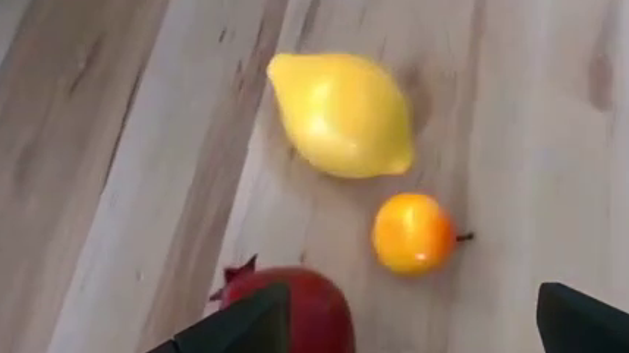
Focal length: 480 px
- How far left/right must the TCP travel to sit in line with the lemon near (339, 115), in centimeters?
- left: 2.1 cm
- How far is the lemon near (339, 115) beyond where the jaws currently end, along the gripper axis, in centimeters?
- approx. 7.4 cm
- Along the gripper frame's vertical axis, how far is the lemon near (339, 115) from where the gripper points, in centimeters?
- up: 3.6 cm
